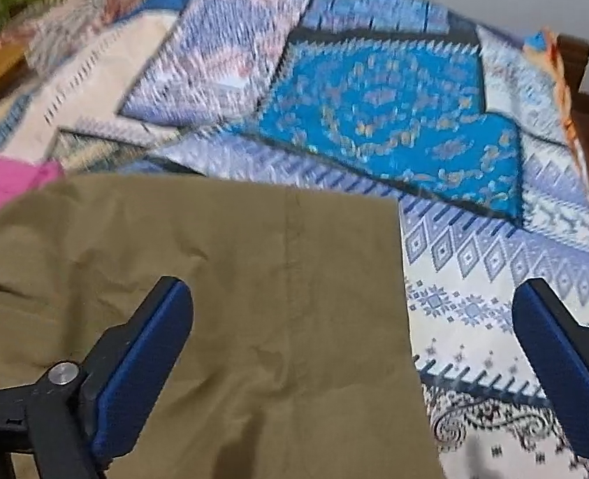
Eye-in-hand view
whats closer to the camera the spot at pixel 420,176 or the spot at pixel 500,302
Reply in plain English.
Going with the spot at pixel 500,302.

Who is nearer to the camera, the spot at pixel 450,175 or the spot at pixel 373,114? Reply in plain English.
That's the spot at pixel 450,175.

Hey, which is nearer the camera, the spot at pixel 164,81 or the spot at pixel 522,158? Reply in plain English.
The spot at pixel 522,158, it seems.

